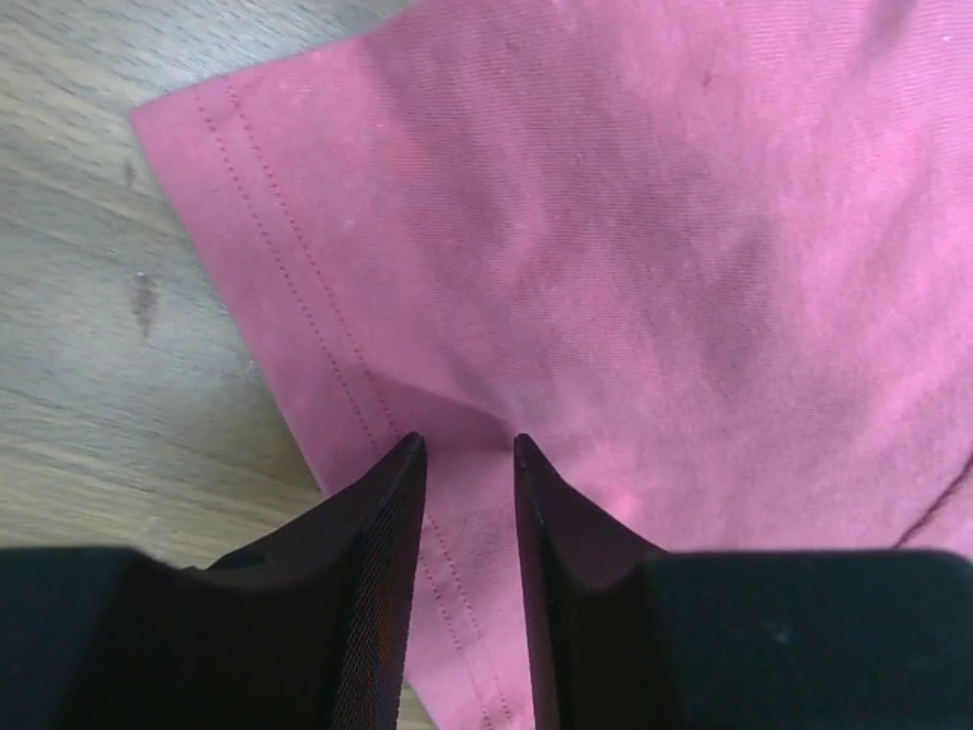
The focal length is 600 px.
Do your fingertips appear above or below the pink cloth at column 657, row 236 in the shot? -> below
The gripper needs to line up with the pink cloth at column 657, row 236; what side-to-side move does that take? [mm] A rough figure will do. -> right: 49
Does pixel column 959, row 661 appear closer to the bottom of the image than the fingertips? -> yes
